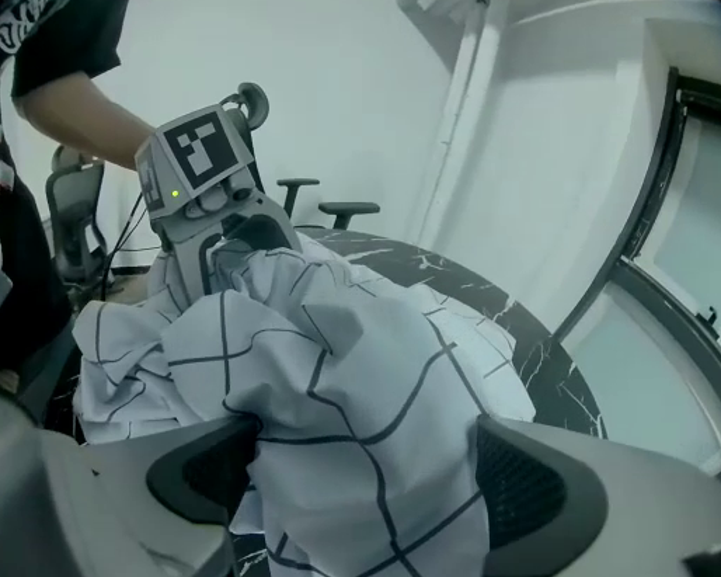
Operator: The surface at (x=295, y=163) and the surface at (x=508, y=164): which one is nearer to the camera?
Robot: surface at (x=508, y=164)
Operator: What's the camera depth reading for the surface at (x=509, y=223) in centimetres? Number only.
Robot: 77.6
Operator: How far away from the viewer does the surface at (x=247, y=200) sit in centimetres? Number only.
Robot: 19.6
